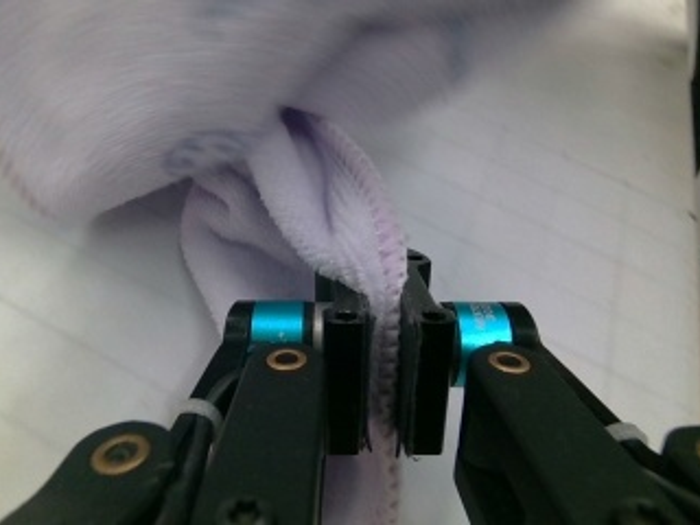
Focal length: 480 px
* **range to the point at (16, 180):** 3.7 in
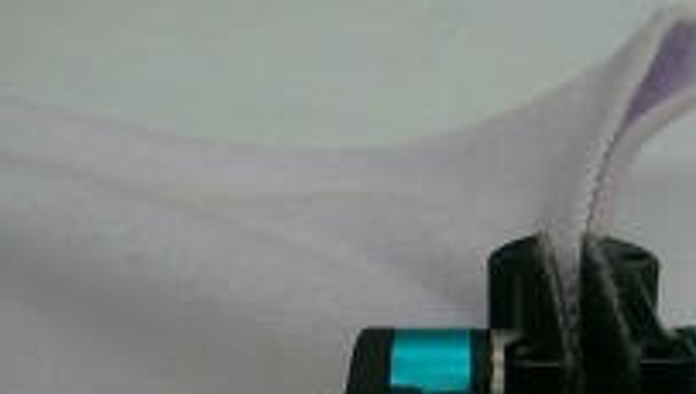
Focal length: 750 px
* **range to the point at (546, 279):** 3.7 in
